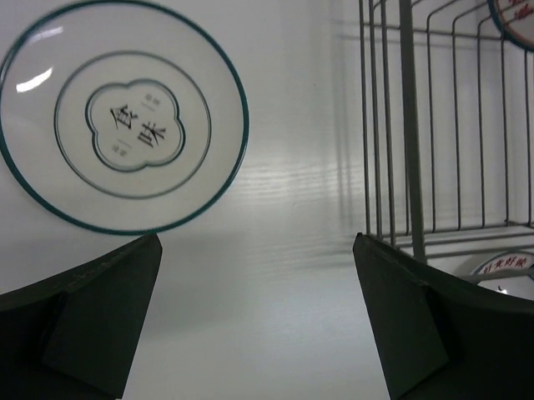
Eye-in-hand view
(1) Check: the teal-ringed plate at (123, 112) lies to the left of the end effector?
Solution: Yes
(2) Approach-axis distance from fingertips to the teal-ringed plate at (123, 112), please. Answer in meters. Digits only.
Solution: 0.139
